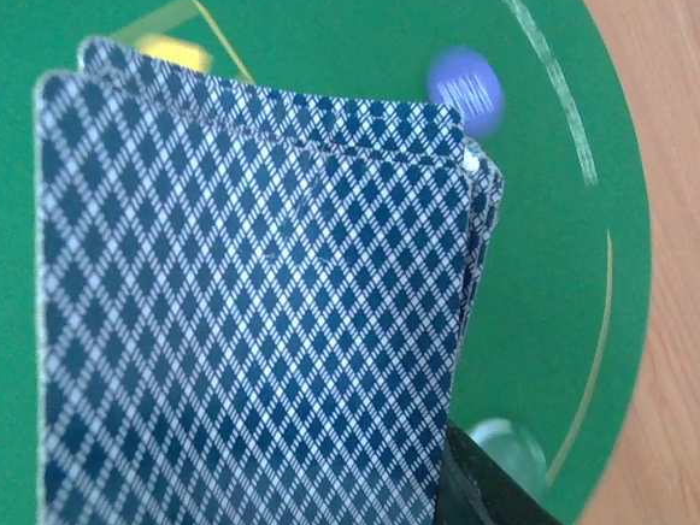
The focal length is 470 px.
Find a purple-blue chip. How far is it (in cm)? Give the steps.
Position in the image: (463, 81)
Edge pixels: (436, 58), (499, 119)
Size in pixels = √((499 - 436)² + (119 - 58)²) = 88 px
Real size ≈ 4.9 cm
Depth = focal length · real size / size in pixels = 470 · 4.9 / 88 = 26.2 cm
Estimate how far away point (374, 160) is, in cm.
6.8
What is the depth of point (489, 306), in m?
0.264
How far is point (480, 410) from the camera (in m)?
0.261
